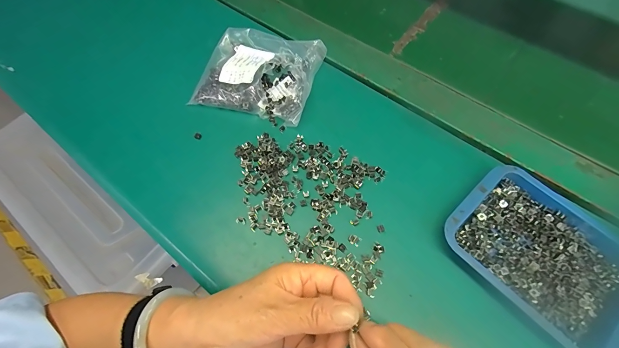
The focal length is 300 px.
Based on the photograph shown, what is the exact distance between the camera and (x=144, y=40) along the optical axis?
86.0 cm

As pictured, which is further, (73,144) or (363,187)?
(73,144)

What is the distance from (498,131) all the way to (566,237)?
0.424 ft

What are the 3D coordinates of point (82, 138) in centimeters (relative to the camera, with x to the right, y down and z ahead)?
(-79.9, -12.5, 105.0)

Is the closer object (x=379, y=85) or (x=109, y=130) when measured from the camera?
(x=379, y=85)

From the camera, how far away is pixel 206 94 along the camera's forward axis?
368 millimetres

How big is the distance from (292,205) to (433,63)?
0.29 m

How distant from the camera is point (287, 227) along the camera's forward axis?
11.98 inches

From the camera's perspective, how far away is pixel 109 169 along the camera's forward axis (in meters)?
1.16

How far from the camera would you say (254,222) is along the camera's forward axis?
0.31 metres

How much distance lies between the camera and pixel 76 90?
0.89m

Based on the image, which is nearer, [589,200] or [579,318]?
[579,318]

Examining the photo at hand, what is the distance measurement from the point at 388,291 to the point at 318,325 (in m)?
0.10

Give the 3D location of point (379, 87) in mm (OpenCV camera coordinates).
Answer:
(89, -110, 380)

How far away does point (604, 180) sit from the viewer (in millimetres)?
314

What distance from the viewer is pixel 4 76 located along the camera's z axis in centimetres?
74.2

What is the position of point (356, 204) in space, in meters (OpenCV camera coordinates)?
(0.050, 0.033, 0.315)

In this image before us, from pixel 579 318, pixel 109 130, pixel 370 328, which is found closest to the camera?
pixel 370 328

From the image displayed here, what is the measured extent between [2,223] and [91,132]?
21.18 inches

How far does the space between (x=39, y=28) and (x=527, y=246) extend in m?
1.09

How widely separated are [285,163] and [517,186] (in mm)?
245

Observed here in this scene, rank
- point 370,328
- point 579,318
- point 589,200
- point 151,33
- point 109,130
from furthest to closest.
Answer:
point 109,130, point 151,33, point 589,200, point 579,318, point 370,328

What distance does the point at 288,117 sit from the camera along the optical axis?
0.36 meters
